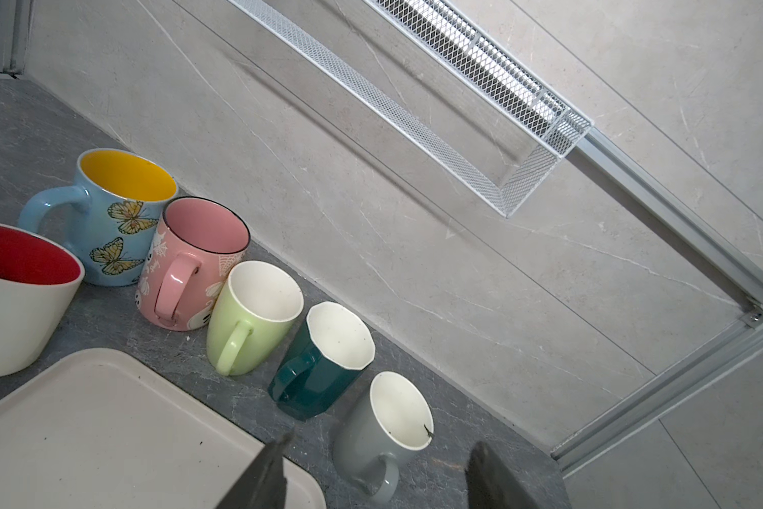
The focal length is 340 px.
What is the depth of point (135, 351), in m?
0.341
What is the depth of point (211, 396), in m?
0.355
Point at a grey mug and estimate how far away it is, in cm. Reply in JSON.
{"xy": [383, 431], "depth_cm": 32.4}
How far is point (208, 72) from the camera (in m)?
0.534
